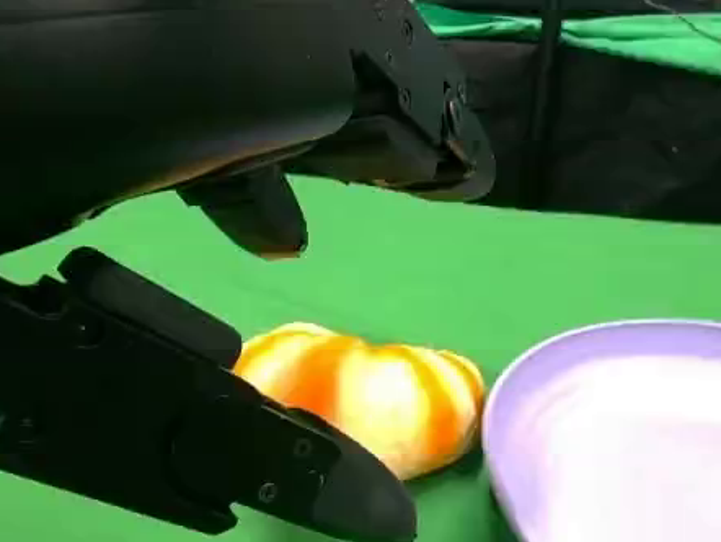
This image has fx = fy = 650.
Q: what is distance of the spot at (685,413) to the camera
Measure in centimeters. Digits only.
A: 26.7
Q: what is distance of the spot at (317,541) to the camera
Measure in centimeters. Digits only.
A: 21.4
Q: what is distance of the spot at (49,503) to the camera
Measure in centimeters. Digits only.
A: 23.3
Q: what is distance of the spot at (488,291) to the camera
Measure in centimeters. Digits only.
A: 38.6
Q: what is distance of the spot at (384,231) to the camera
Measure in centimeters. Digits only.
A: 48.0
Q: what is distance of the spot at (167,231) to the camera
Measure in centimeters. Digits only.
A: 49.1
